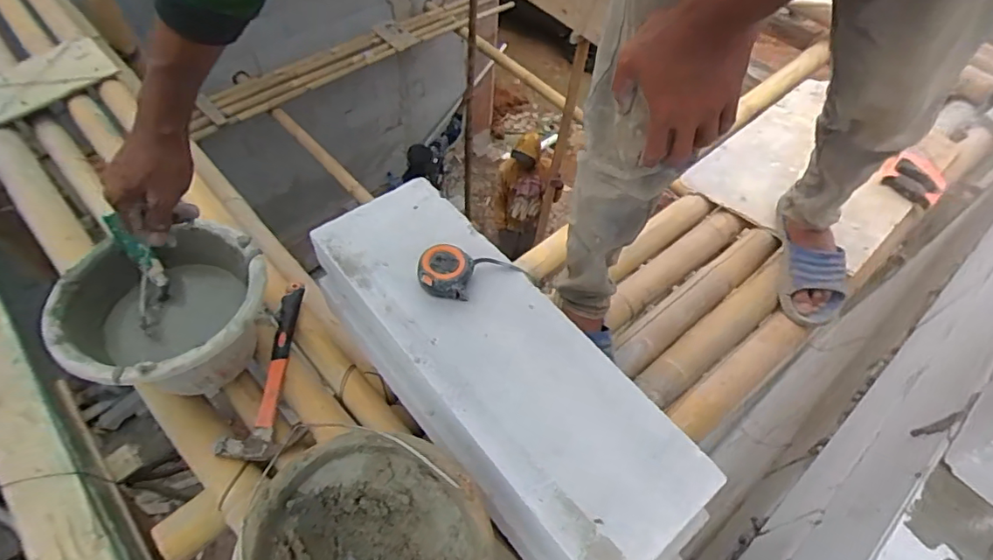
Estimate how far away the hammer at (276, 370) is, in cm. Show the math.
Edge pixels: (304, 287), (228, 458)
Real size across the line of sight ≈ 28.2 cm
Size in pixels = √((304 - 228)² + (458 - 287)²) = 187 px
Focal length ≈ 540 px
Distance = focal length × real size / size in pixels = 540 × 28.2 / 187 = 81.4 cm
